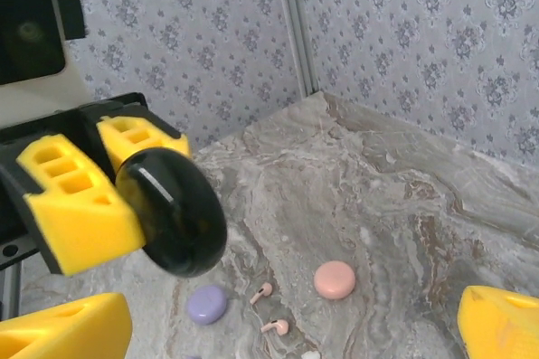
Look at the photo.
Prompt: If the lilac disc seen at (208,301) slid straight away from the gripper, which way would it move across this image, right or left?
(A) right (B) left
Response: B

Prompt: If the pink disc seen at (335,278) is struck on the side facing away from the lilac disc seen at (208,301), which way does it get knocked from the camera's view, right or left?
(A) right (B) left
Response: B

